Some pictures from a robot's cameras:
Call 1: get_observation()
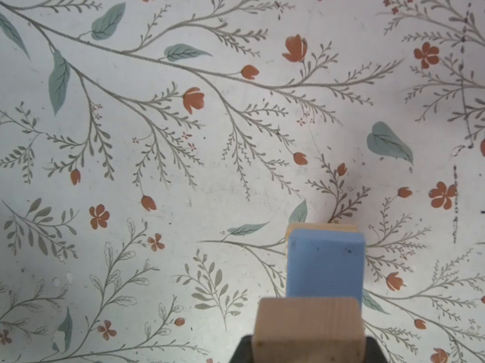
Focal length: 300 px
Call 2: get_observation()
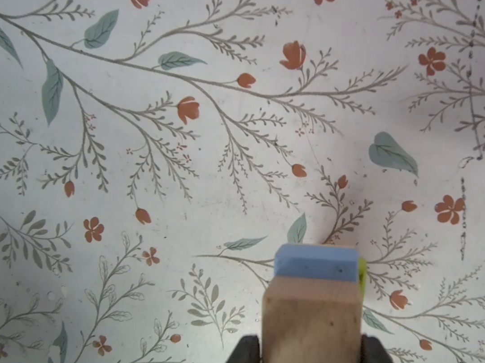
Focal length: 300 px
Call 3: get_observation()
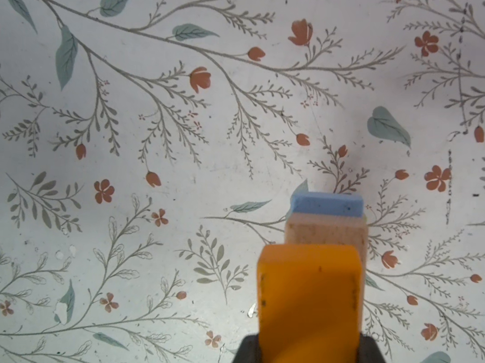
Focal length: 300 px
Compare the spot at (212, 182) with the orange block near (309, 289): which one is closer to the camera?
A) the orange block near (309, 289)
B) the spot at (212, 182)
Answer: A
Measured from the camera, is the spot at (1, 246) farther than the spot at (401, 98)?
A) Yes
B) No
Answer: A
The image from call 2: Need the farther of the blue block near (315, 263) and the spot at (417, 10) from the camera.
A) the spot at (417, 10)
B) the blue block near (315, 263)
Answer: A
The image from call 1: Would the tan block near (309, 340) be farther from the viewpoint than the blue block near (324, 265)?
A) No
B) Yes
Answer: A
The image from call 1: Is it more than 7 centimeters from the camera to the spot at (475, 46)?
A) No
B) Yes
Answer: B
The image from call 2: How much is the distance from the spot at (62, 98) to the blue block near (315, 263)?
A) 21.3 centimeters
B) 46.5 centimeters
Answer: A
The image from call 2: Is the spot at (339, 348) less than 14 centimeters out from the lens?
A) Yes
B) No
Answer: A
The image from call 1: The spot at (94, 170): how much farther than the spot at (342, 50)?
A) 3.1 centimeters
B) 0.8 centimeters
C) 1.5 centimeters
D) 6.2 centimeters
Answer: D
